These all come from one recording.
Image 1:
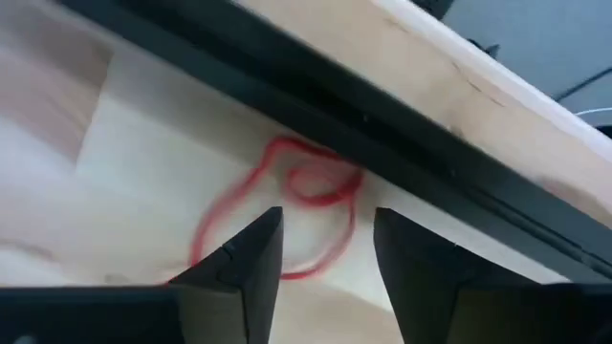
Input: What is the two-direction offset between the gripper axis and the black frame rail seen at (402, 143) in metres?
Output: 0.016 m to the right, then 0.033 m up
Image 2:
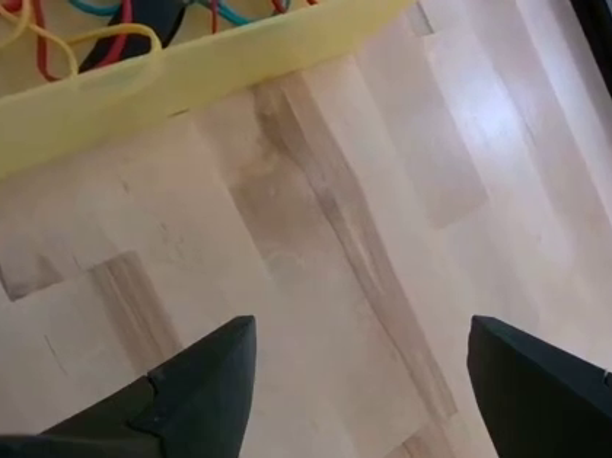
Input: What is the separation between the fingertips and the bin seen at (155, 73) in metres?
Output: around 0.096 m
